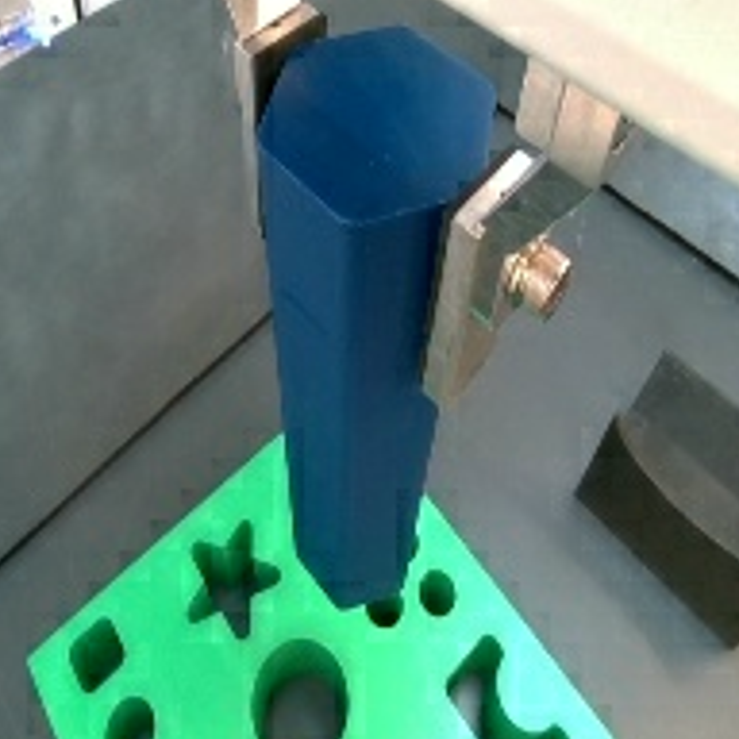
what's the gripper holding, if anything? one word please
block
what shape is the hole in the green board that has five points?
it's shaped like a star.
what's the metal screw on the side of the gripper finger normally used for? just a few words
fastening parts together
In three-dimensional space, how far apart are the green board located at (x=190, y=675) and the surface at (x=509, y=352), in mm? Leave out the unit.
316
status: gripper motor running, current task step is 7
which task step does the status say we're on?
the status says we're on step 7.
